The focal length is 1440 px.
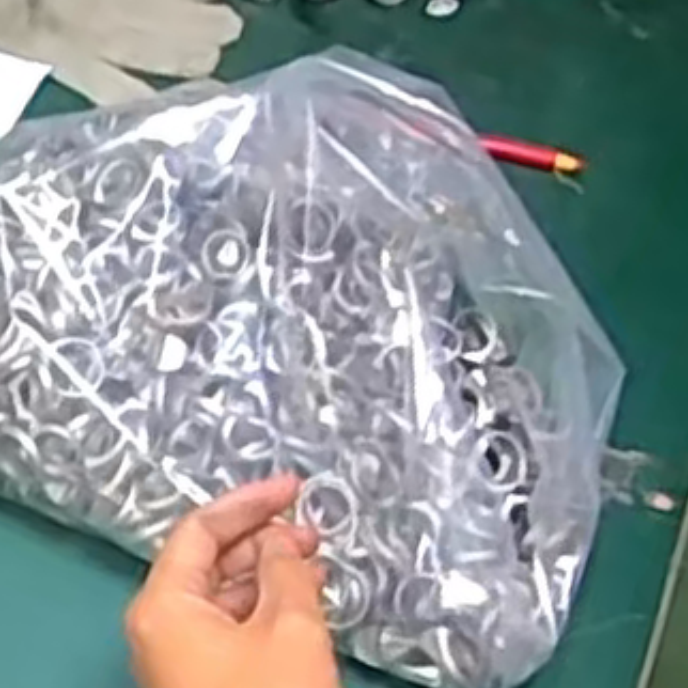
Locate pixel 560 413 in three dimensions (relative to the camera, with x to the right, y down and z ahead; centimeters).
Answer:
(8.8, 2.8, 61.8)

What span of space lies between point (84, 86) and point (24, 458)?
0.946 ft

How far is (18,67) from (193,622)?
0.427 metres

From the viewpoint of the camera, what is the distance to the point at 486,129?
0.761 metres

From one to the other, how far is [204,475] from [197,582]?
12.4 centimetres

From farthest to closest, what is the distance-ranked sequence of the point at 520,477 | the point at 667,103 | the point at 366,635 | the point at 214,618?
the point at 667,103
the point at 520,477
the point at 366,635
the point at 214,618

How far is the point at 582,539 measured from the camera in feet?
1.848

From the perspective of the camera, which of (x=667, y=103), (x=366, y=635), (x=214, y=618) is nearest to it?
(x=214, y=618)

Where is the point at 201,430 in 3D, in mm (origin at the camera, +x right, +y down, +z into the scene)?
(-56, 34, 574)

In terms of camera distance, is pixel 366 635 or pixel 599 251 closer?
pixel 366 635

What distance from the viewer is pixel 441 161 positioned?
0.604 metres

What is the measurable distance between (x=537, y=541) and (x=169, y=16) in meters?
0.391

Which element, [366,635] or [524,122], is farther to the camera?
[524,122]

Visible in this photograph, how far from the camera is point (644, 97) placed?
0.805m

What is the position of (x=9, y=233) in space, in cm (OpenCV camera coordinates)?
(-13.3, -4.3, 56.5)

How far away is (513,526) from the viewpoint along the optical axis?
1.870 feet

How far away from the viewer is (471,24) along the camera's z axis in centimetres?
84.8

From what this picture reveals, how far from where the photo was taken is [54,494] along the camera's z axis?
0.549 metres

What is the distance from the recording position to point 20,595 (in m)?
0.551

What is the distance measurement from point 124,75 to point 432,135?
0.796ft

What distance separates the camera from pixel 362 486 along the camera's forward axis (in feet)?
1.876

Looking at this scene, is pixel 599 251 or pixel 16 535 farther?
pixel 599 251

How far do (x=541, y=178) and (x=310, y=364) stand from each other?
0.708ft
